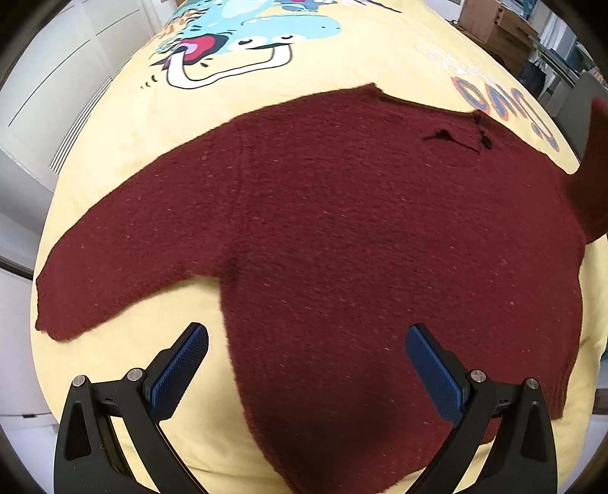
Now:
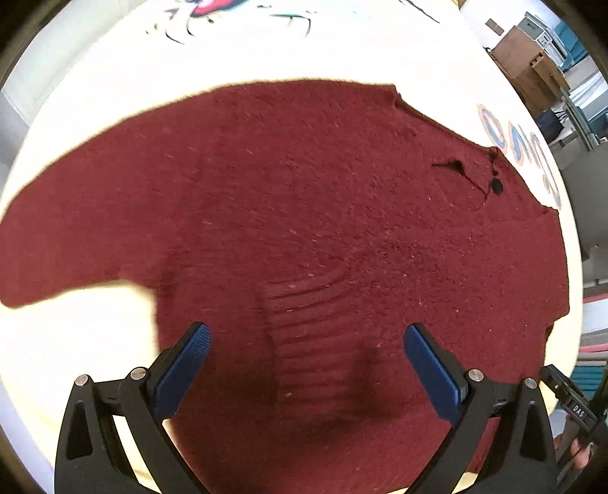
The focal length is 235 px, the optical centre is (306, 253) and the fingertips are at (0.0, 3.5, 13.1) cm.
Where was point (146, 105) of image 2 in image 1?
[176, 142]
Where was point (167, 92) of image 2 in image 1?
[189, 129]
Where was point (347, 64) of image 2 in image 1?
[332, 76]
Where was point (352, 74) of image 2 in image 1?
[339, 83]
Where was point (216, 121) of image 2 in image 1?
[242, 143]
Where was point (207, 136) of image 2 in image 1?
[239, 155]
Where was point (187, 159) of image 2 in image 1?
[227, 175]
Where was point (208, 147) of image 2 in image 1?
[242, 163]
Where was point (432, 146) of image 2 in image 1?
[418, 124]
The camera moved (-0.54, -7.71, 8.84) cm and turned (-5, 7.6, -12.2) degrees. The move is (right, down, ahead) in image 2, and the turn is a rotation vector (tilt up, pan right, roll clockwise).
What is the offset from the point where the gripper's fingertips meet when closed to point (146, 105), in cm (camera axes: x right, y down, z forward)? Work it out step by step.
Same point in image 1: (176, 142)
Lens distortion: too large to triangulate
Depth by eye ≈ 13.7 cm
Right of the camera ≈ -14.1 cm
Down from the camera ≈ -13.0 cm
From the fingertips = (right, down, depth) − fingertips = (-14.1, -13.0, 13.7) − (0.0, 3.5, 13.1) = (-14.1, -16.5, 0.6) cm
Would the fingertips close on that exact spot? no
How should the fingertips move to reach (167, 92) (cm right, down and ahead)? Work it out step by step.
Same point in image 1: (189, 129)
Lens distortion: too large to triangulate
Depth by eye ≈ 14.2 cm
Right of the camera ≈ -12.3 cm
Down from the camera ≈ -14.2 cm
From the fingertips = (right, down, depth) − fingertips = (-12.3, -14.2, 14.2) − (0.0, 3.5, 13.1) = (-12.3, -17.7, 1.1) cm
Would the fingertips close on that exact spot? no
